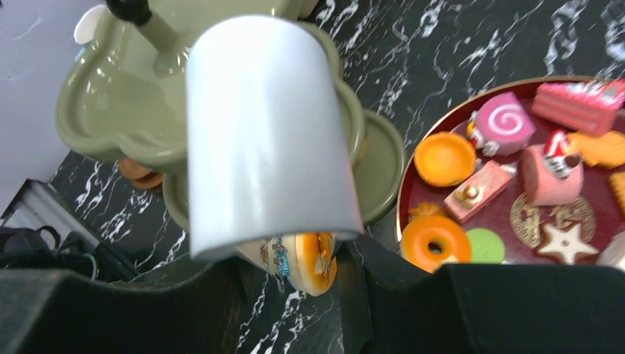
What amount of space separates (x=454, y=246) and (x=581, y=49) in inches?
11.16

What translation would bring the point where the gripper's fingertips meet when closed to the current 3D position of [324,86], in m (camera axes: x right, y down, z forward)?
(0.012, -0.051, -0.035)

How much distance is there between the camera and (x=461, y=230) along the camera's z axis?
318mm

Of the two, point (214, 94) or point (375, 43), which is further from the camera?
point (375, 43)

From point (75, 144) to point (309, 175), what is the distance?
20.2 centimetres

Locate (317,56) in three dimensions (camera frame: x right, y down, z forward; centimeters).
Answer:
(0.2, -4.6, 11.8)

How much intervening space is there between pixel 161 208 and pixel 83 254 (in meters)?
0.144

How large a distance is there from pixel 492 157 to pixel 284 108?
33.0 centimetres

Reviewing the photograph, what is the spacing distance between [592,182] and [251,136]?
37.5 cm

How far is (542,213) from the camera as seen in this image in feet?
1.068

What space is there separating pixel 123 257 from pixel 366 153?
421mm

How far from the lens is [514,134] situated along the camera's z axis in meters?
0.327

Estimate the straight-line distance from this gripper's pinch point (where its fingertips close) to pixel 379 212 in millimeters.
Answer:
246

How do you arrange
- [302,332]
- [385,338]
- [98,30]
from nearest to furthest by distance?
[385,338] → [98,30] → [302,332]

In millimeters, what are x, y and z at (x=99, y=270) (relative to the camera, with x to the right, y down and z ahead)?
(-345, 145, 510)

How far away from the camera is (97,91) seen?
0.248m

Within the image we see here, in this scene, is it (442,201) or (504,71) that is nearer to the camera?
(442,201)

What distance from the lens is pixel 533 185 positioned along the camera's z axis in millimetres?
313

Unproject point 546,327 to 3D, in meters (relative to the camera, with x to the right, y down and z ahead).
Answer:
(0.022, 0.014, 0.030)

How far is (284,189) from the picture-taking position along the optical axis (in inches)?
3.49

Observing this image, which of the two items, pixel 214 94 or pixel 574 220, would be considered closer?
pixel 214 94

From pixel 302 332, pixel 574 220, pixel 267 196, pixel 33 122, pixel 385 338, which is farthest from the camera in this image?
pixel 33 122

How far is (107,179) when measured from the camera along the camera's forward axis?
586 millimetres

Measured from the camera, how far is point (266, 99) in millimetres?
98

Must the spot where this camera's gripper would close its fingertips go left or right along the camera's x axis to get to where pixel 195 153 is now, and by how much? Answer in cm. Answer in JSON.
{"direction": "left", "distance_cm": 2.9}

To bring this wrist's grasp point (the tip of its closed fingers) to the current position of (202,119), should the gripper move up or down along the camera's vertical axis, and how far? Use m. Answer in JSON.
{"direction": "up", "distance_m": 0.037}

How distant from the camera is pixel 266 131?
3.69 inches
